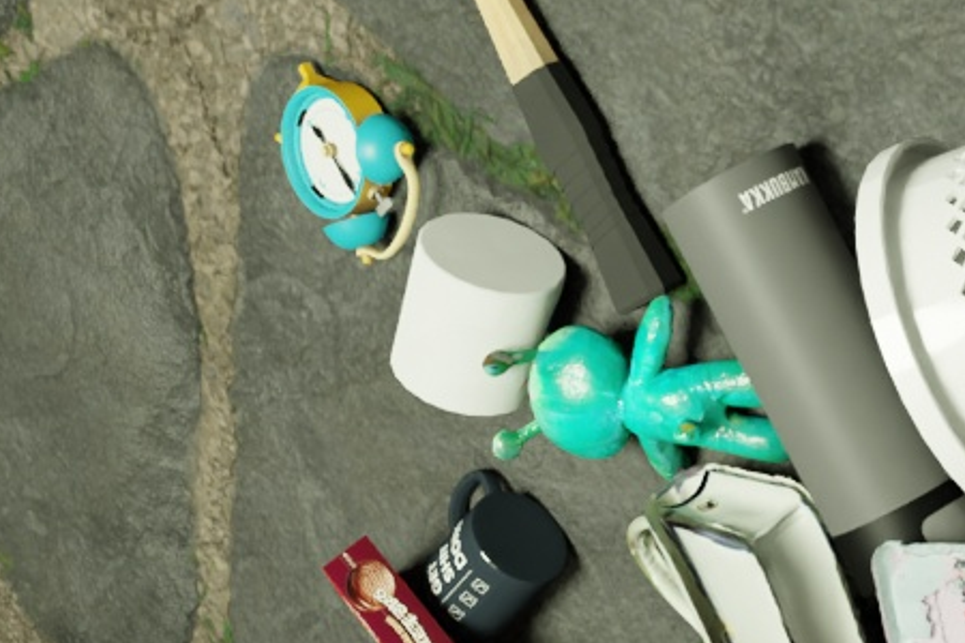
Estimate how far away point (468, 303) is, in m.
1.181
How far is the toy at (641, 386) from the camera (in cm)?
117.3
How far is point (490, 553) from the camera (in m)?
1.280
